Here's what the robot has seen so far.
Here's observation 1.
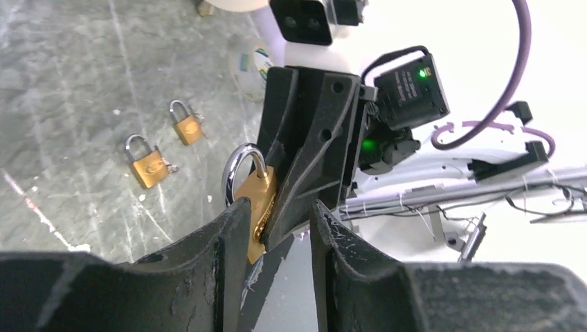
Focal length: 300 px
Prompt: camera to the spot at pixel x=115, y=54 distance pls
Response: 33.0 cm

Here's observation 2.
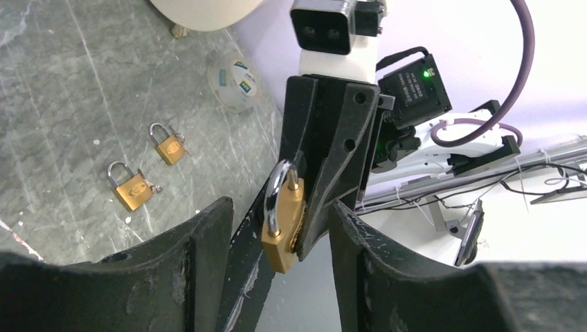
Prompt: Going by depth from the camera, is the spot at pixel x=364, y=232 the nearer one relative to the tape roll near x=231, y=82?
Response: yep

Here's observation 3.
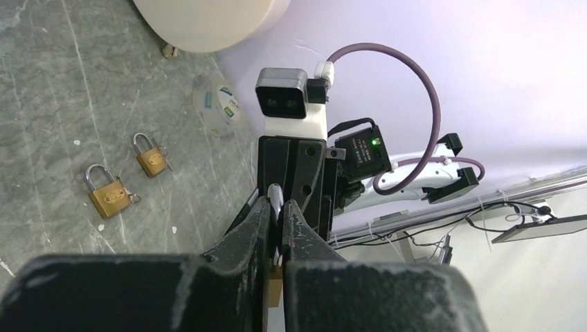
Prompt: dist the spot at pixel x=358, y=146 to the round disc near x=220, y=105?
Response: 32.3 cm

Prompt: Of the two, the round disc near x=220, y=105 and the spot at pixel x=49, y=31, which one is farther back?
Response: the round disc near x=220, y=105

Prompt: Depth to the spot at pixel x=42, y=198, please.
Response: 27.0 cm

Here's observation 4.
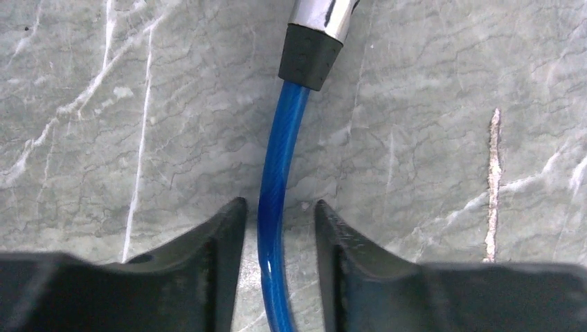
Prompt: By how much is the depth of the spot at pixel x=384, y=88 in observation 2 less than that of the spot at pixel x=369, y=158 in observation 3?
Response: 4.6 cm

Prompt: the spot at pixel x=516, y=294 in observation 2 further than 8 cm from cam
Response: nope

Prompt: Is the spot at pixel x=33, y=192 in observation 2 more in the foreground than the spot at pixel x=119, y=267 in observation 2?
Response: nope

